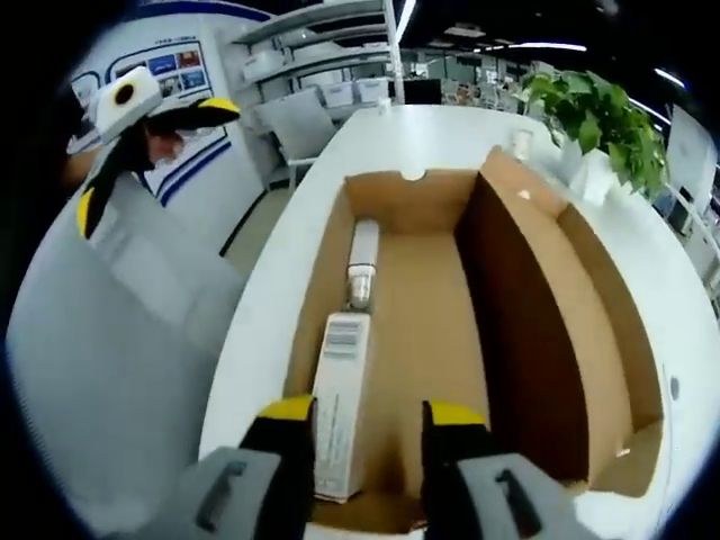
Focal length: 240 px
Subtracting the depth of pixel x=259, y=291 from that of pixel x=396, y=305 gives -0.040 m.
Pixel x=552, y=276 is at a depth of 0.126 m.
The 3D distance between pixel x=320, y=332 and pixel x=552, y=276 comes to 0.166 m.
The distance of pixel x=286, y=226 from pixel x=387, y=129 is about 0.589 m.
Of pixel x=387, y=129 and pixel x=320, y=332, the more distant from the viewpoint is pixel x=387, y=129.
